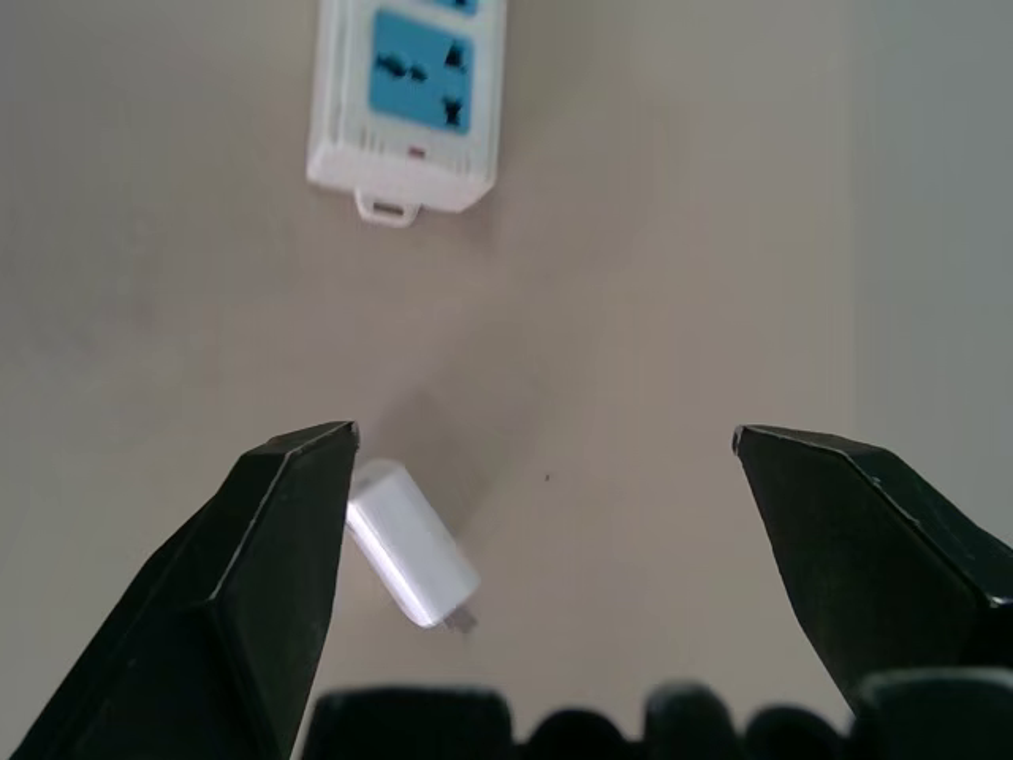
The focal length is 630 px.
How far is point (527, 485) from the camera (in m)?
0.238
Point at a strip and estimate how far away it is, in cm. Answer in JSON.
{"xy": [407, 97], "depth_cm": 18.2}
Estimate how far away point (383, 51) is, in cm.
17.9
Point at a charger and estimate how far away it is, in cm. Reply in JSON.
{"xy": [407, 543], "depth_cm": 18.3}
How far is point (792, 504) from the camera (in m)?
0.088
